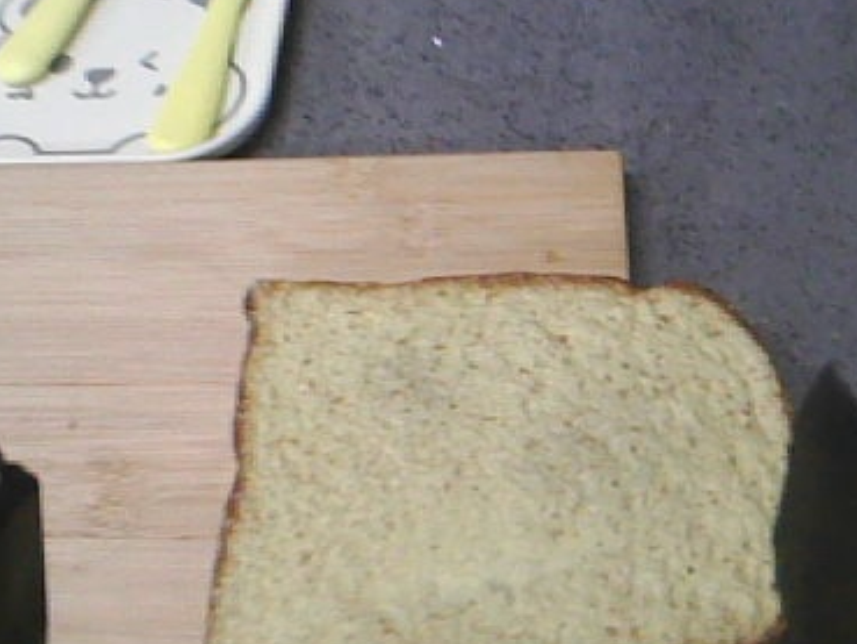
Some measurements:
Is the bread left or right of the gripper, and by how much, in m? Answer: Right by 0.028 m
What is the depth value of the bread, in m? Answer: Roughly 0.283 m
